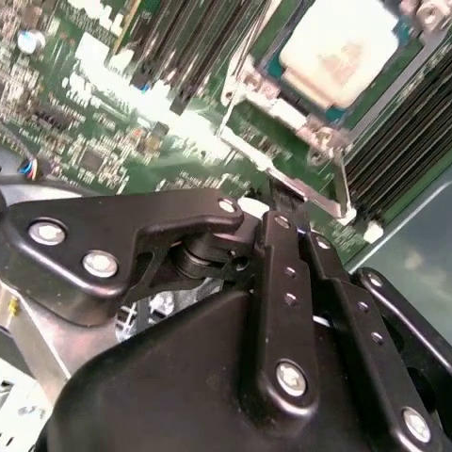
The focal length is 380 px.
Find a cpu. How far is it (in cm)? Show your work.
Pixel: (340, 46)
Edge pixels: (290, 20), (373, 80)
Span in pixels = sqrt((373 - 290)^2 + (80 - 20)^2) = 102 px
Real span: about 4.7 cm
Depth = focal length * real span / span in pixels = 380 * 4.7 / 102 = 17.5 cm
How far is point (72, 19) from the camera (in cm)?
17.2
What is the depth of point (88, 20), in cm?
17.2
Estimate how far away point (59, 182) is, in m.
0.208
